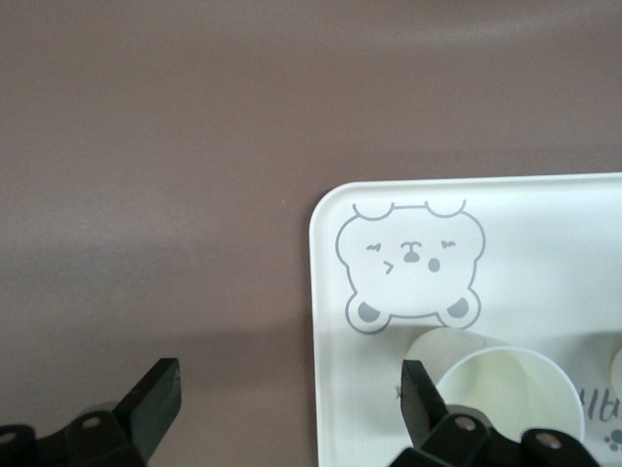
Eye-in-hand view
**Question:** How far apart are the jaw tips and the tray at [517, 255] in cm?
**Answer:** 18.6

**Question:** Measure the sideways offset of the cup at [515, 384] from the jaws. Report lengths in cm.
**Answer:** right: 13.2

**Question:** gripper pushed 4.4 centimetres where it points... still short of the cup at [515, 384]? (Y/N)
**Answer:** Y

